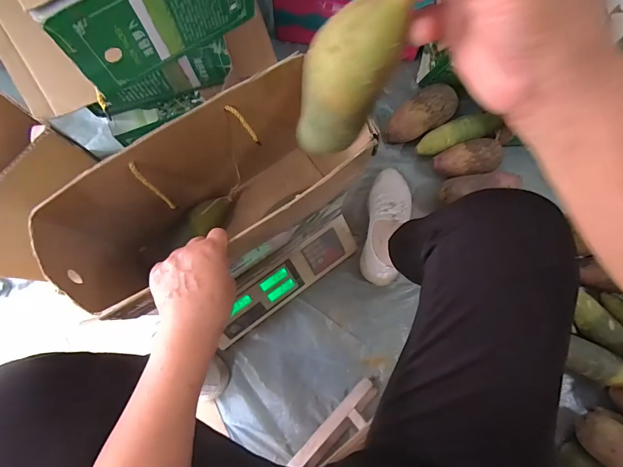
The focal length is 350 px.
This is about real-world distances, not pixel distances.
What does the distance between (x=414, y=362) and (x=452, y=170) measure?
1.599 ft

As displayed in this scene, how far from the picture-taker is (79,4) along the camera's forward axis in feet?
1.265

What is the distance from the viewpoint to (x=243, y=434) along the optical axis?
662 millimetres

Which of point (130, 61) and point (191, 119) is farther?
point (130, 61)

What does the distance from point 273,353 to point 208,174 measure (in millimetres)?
370

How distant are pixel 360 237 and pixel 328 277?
0.108 metres

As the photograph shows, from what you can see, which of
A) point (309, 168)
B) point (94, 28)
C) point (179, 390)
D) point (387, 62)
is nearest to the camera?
point (387, 62)

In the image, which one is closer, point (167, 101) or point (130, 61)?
point (130, 61)

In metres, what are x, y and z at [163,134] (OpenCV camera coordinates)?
(-0.172, -0.115, 0.408)

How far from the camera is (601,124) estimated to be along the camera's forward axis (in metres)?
0.169

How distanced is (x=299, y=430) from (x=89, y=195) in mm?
544

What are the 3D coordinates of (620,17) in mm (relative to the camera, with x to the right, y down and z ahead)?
(525, -368, 598)

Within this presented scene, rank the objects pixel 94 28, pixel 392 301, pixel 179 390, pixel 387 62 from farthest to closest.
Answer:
pixel 392 301
pixel 94 28
pixel 179 390
pixel 387 62

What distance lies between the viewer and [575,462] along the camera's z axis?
0.631 metres

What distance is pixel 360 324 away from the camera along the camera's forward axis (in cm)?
71.5

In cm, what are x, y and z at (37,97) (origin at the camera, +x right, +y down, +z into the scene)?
(-39.2, -19.4, 50.3)

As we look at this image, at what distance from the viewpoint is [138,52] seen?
46.4cm

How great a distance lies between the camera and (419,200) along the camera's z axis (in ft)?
2.520

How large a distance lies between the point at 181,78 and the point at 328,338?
55.1 centimetres

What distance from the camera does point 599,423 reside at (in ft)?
2.025

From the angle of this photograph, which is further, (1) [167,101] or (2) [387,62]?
(1) [167,101]

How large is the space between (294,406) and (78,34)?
2.187ft

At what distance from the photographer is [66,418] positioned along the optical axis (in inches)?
12.59
